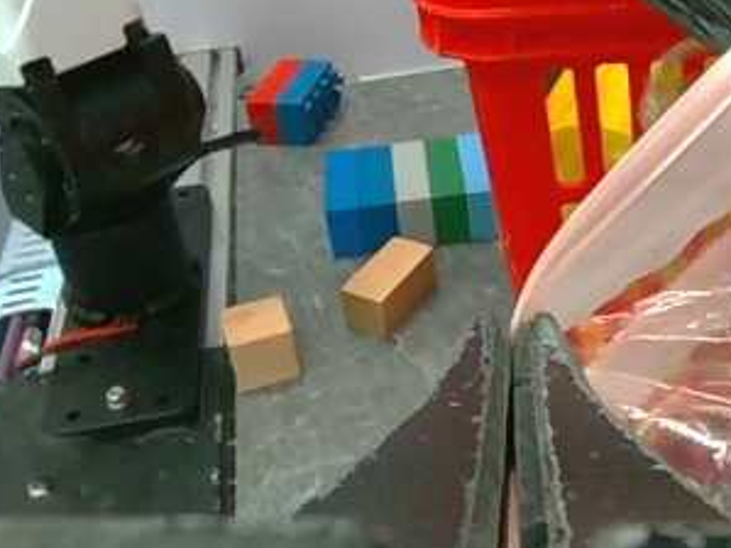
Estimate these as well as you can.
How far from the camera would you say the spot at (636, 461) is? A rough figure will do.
91 millimeters.
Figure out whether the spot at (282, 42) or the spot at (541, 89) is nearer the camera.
The spot at (541, 89).
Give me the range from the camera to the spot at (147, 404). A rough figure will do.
507 millimeters.
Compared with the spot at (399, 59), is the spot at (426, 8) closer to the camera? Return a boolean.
True
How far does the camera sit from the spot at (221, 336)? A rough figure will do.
552 millimeters.
